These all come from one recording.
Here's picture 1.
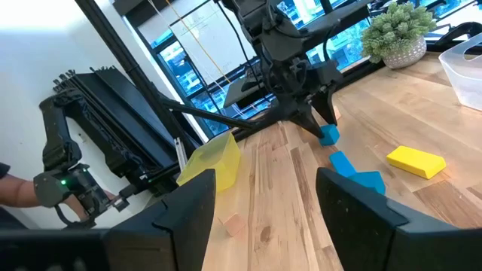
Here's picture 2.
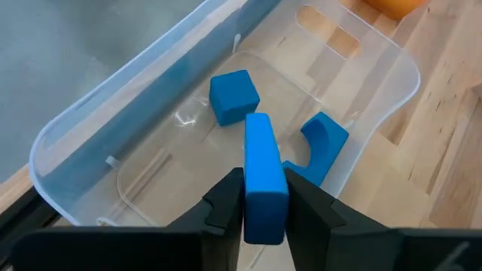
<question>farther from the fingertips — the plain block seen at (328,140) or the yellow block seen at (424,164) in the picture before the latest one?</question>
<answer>plain block</answer>
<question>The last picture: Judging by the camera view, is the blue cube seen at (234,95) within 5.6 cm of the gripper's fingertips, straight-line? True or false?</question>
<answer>false</answer>
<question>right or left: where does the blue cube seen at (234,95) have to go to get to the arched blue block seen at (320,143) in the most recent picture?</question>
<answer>right</answer>
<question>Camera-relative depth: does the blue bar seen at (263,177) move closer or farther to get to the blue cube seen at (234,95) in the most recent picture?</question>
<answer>farther</answer>
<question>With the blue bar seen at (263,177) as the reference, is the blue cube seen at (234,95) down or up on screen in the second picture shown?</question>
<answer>up</answer>
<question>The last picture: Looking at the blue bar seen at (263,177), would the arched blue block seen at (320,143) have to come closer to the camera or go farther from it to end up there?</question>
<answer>closer</answer>
